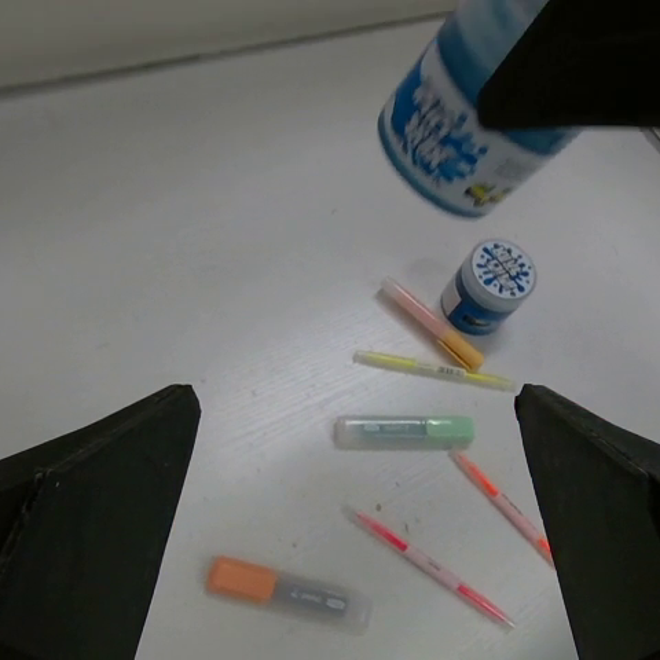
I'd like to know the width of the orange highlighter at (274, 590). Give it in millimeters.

26 mm.

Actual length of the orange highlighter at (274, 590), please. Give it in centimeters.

11.8 cm.

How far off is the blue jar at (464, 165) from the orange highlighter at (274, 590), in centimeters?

31.4 cm.

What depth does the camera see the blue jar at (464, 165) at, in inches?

7.6 in.

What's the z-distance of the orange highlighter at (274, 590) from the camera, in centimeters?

37.1 cm.

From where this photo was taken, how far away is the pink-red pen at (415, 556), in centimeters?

40.9 cm.

